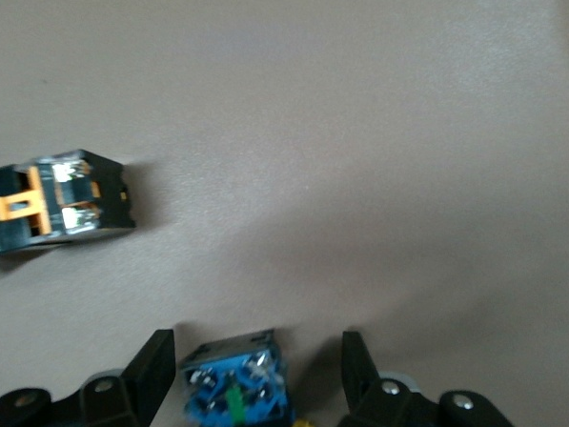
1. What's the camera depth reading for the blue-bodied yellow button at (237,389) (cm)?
12.7 centimeters
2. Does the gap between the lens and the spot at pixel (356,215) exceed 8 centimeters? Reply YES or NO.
YES
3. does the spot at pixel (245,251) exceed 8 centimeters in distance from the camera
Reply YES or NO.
YES
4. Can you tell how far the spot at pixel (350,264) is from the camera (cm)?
15.5 centimeters
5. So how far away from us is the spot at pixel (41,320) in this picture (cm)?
16.0 centimeters
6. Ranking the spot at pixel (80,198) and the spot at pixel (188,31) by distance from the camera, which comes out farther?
the spot at pixel (188,31)
